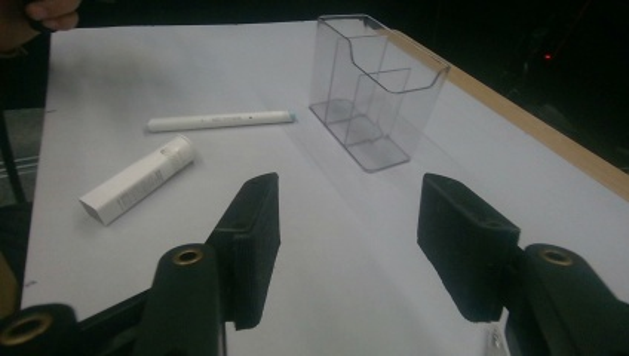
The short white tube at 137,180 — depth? 23.9 centimeters
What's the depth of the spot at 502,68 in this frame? 145.0 centimeters
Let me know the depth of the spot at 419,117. 29.4 centimeters
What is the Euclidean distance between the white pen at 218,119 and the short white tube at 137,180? 11.0 centimeters
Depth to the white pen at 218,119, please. 32.3 centimeters
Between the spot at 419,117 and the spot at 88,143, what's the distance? 29.9 centimeters
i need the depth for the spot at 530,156 36.8 centimeters
